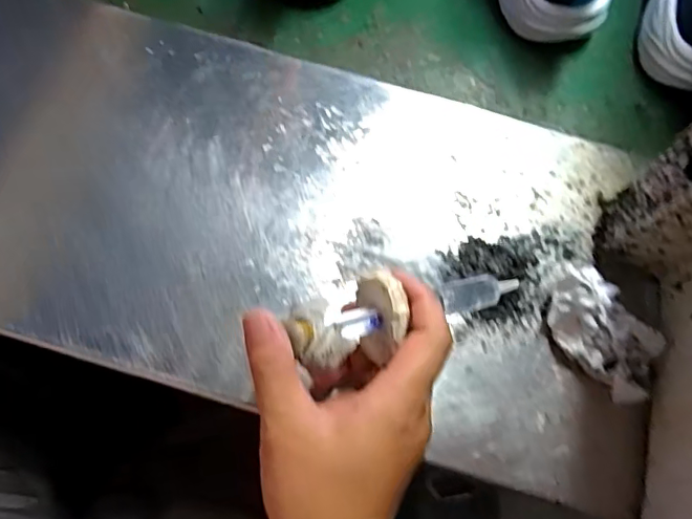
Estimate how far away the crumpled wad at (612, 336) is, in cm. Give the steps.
Opposite edges: (549, 286), (651, 388)
Physical size ≈ 8.4 cm
Size in the image = sqrt((651 - 549)^2 + (388 - 286)^2) = 144 px
Focal length ≈ 590 px
Depth = focal length * physical size / size in the image = 590 * 8.4 / 144 = 34.4 cm
